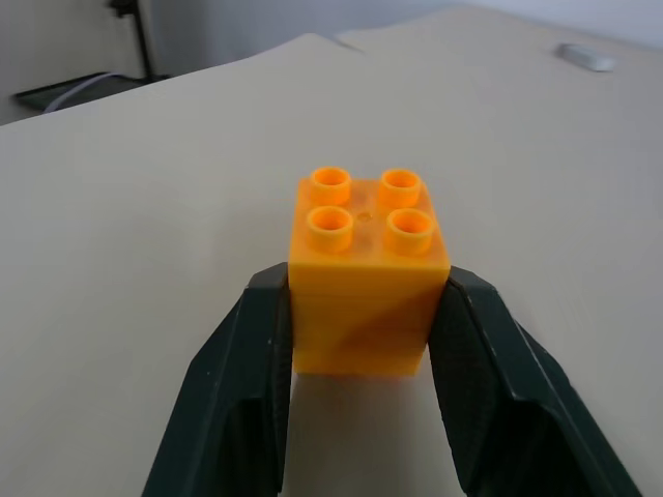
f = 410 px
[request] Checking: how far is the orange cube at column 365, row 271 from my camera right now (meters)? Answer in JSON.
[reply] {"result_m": 0.079}
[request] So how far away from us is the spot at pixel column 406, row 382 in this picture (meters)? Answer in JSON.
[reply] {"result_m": 0.095}
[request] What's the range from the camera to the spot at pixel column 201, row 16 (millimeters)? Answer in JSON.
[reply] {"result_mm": 823}
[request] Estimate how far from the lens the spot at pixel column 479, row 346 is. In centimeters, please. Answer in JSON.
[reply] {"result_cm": 6.6}
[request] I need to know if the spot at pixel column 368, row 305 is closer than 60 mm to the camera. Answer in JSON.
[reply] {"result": false}
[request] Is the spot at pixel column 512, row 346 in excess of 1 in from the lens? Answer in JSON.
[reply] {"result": true}
